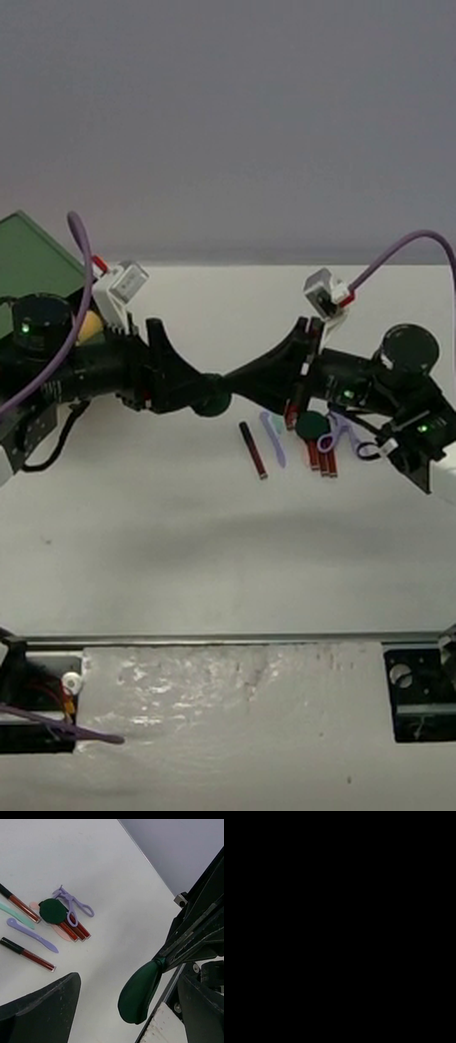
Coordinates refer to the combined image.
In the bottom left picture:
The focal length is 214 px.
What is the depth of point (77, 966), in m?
0.437
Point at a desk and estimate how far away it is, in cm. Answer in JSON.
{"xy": [101, 868], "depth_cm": 55.8}
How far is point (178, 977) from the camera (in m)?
0.617
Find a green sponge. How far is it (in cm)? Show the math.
Position in the image: (139, 999)
Endpoints: (127, 1022), (148, 962)
Span in pixels = sqrt((148 - 127)**2 + (1022 - 962)**2) = 64 px
Actual span ~ 4.5 cm
Depth = focal length * actual span / span in pixels = 214 * 4.5 / 64 = 15.0 cm
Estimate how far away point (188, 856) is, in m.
0.687
